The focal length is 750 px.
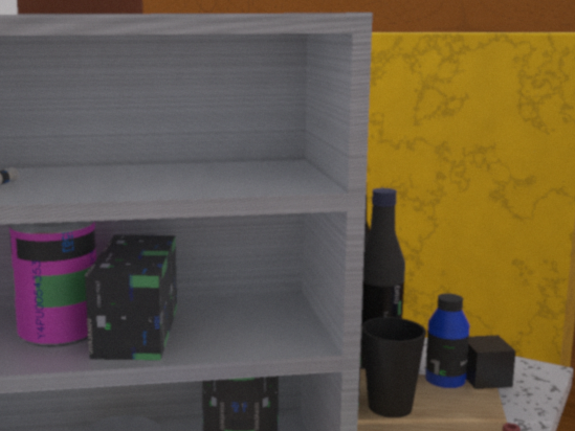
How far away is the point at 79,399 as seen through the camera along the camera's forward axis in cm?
77.8

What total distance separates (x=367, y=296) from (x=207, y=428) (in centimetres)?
31.9

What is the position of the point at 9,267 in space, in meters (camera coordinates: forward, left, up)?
(0.730, 0.276, -0.052)

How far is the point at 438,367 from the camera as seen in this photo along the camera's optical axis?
36.83 inches

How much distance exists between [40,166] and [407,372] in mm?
453

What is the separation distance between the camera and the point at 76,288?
0.645m

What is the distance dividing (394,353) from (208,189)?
0.327 meters

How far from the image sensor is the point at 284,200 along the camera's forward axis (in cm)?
60.6

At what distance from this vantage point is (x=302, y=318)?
729mm

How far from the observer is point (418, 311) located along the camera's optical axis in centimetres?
217.6

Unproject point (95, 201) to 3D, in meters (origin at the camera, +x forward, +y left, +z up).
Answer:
(0.578, 0.150, 0.011)

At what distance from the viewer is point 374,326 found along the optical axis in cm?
89.1

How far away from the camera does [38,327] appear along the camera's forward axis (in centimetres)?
64.3

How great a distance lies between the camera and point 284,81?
0.740 meters

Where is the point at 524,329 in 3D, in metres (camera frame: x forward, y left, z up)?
(2.050, -0.626, -0.301)
